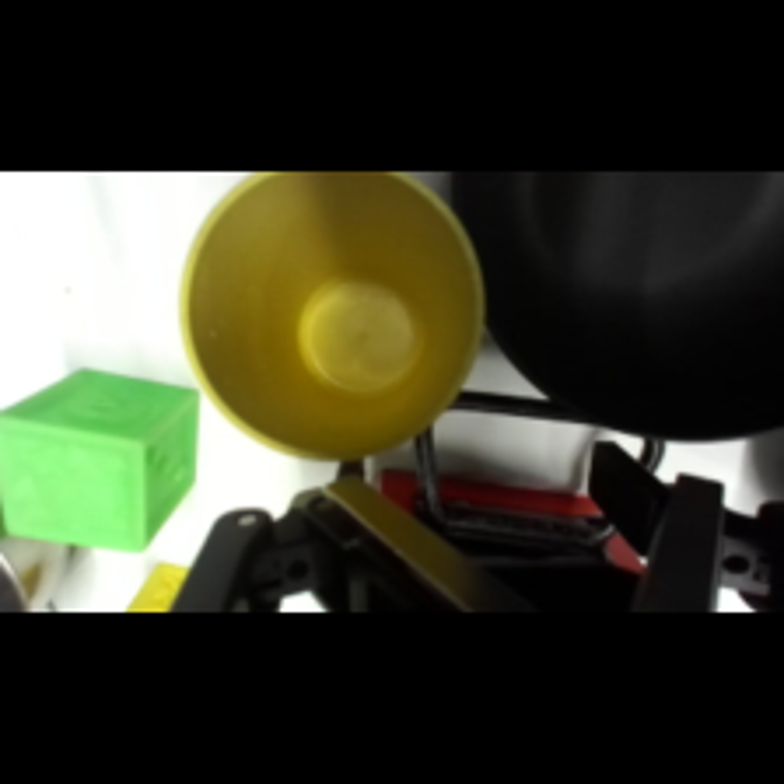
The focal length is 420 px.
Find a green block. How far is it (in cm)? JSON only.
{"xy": [103, 460], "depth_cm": 16.7}
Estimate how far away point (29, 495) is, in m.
0.172
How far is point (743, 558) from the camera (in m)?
0.100
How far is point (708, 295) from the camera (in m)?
0.188
